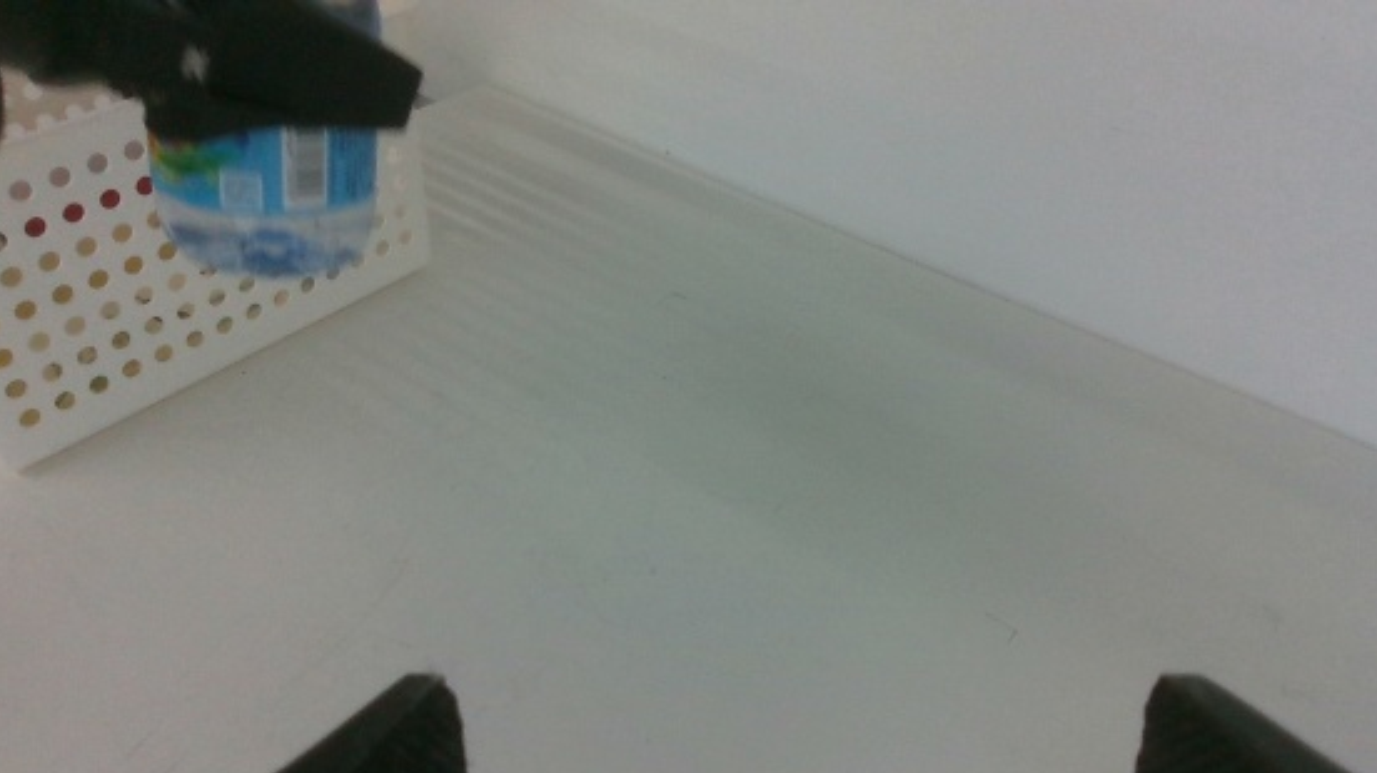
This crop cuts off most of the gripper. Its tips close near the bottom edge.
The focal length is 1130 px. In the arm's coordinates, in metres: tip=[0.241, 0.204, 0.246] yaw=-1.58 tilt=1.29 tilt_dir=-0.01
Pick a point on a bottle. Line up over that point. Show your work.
Bottle: at (273, 185)
Spot straight below the gripper: below the image
Error right in the image ≈ -0.138 m
Error up in the image ≈ 0.217 m
Image right, in the arm's axes = (cos(yaw), sin(yaw)) = (cos(-1.58), sin(-1.58)) = (-0.009, -1.000)
Image up, in the arm's axes = (-sin(yaw), cos(yaw)) = (1.000, -0.009)
Move = error right × image right + error up × image up = -0.138 × (-0.009, -1.000) + 0.217 × (1.000, -0.009) = (0.218, 0.136) m
Goal = tip + move = (0.241, 0.204) + (0.218, 0.136) = (0.459, 0.340) m
Distance to move = √(0.218² + 0.136²) = 0.257 m
Lined up to begin with (within 0.02 m)? 0.257 ≥ 0.02, so no
